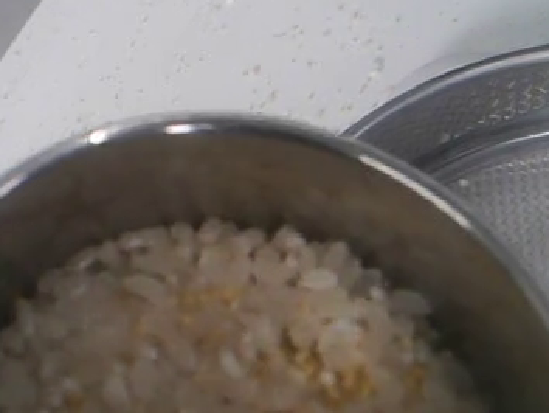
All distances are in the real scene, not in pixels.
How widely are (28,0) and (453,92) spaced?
819 millimetres

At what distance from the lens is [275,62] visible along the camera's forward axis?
361 millimetres

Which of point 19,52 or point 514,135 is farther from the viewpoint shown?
point 19,52

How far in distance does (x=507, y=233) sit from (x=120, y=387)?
207 millimetres

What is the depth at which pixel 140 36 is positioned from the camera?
0.41 metres

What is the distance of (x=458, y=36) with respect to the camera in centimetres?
32.0

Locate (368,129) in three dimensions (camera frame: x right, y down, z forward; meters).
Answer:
(0.031, -0.026, 0.259)

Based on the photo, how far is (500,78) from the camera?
254mm

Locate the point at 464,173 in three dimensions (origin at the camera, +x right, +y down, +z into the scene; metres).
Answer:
(0.067, -0.012, 0.282)

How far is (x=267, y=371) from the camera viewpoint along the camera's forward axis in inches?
3.55

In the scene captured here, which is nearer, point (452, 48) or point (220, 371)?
point (220, 371)

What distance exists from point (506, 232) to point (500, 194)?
0.01 m

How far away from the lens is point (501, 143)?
27.7cm

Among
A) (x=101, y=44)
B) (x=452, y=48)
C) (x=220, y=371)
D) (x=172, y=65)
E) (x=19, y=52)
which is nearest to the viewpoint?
(x=220, y=371)

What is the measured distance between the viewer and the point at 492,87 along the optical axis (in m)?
0.26

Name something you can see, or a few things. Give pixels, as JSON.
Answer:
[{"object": "small steel cup", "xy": [172, 138]}]

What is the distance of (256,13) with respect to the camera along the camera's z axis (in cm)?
38.1

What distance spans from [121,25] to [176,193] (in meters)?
0.35
